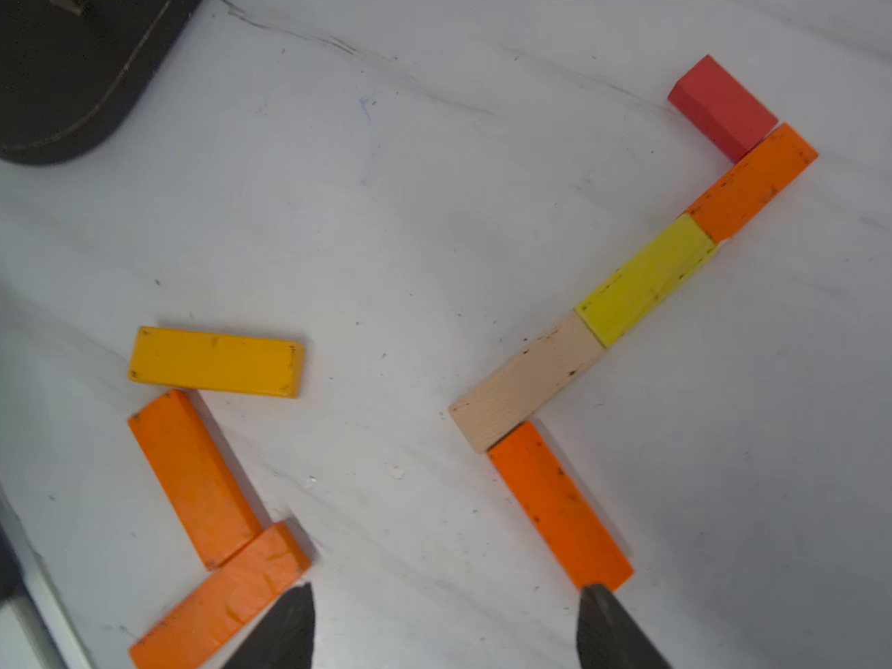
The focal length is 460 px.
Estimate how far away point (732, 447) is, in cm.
25.6
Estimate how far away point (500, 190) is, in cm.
28.7
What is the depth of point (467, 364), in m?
0.266
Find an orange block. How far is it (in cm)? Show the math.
Pixel: (560, 507)
Opposite edges: (535, 529), (583, 496)
Size in pixels = √((583 - 535)² + (529 - 496)²) = 58 px
Real size ≈ 3.0 cm
Distance = focal length × real size / size in pixels = 460 × 3.0 / 58 = 23.8 cm
